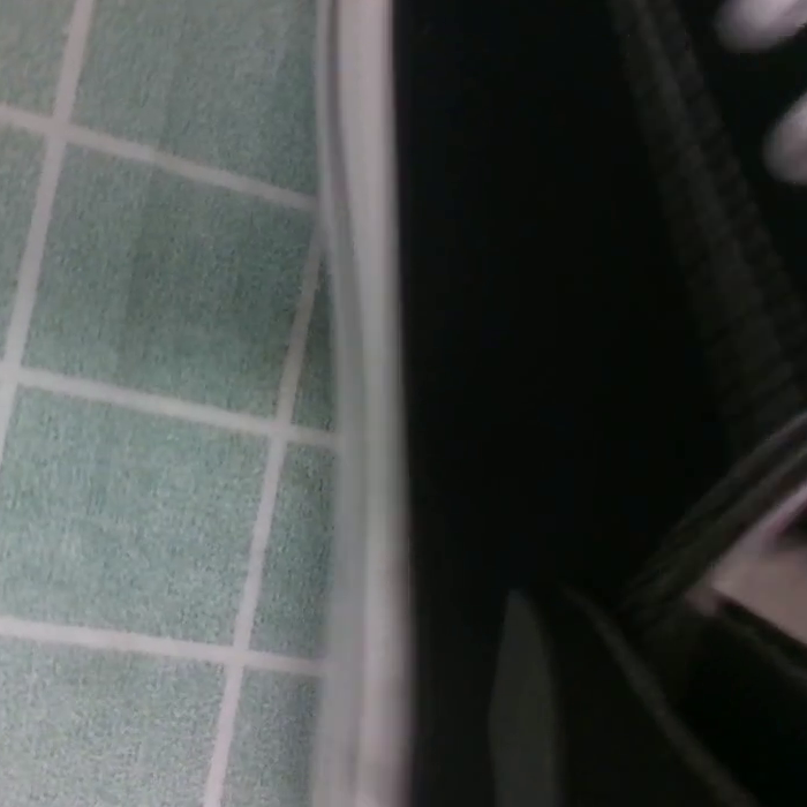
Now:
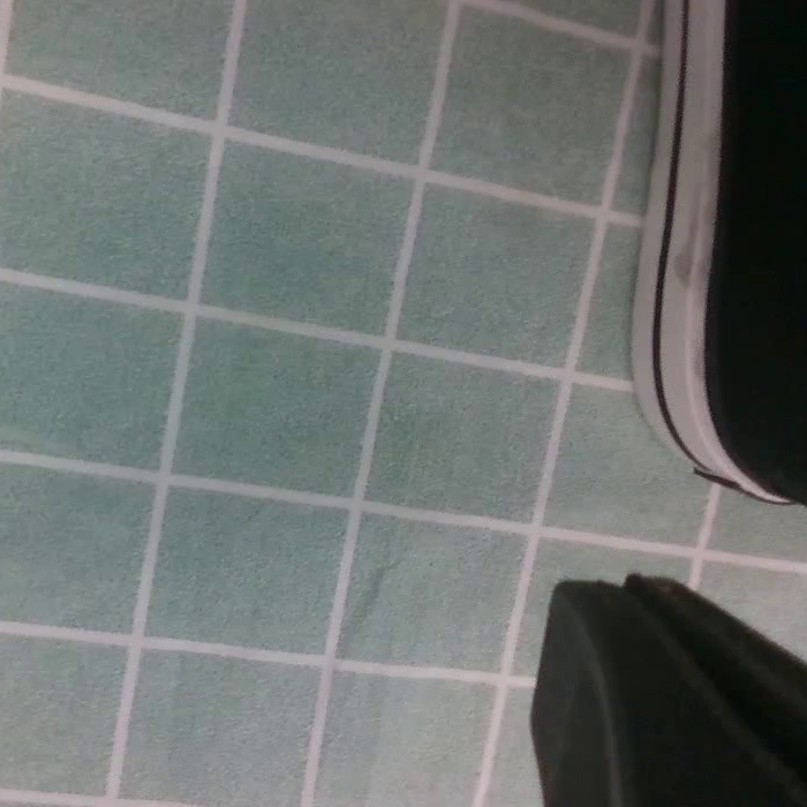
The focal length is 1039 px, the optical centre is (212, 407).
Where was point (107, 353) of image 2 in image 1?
out of view
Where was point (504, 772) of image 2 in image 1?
out of view
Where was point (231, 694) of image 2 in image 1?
out of view
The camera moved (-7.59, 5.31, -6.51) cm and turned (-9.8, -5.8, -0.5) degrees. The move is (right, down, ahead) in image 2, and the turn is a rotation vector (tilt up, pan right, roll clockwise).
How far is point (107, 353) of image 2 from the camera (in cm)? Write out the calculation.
Same point in image 1: out of view, so can't triangulate
Depth ≈ 23.6 cm
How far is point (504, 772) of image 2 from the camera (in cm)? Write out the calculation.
Same point in image 1: out of view, so can't triangulate
Depth ≈ 27.4 cm
